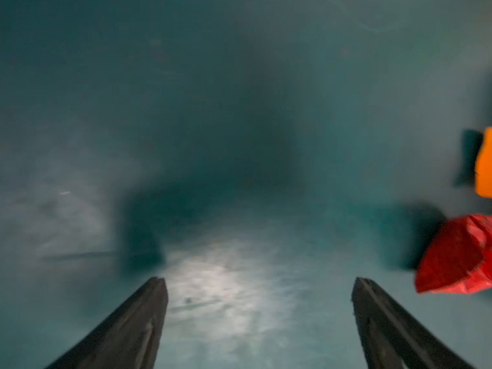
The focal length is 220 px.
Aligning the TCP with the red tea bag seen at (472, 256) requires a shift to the right.
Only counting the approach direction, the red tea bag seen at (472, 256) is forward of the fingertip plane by five centimetres.
